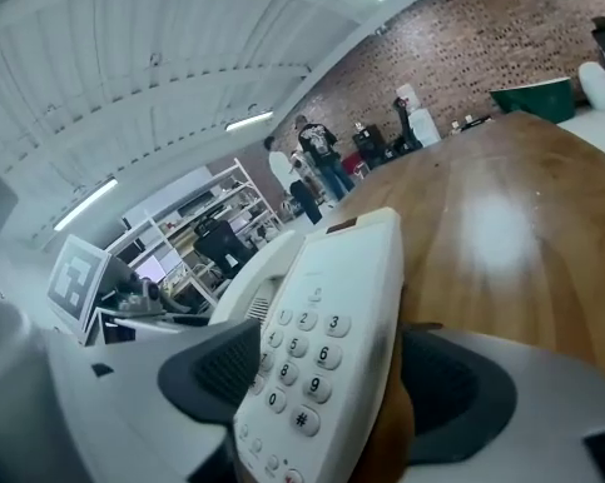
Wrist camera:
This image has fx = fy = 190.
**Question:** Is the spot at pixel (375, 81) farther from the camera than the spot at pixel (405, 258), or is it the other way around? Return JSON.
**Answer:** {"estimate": "spot at pixel (375, 81)"}

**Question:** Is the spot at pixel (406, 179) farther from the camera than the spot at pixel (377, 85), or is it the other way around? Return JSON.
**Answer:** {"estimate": "spot at pixel (377, 85)"}

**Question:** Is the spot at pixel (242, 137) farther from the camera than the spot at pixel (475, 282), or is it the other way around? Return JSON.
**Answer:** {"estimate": "spot at pixel (242, 137)"}

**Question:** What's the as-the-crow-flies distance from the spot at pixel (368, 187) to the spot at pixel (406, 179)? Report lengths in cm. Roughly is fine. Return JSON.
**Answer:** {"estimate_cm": 16}

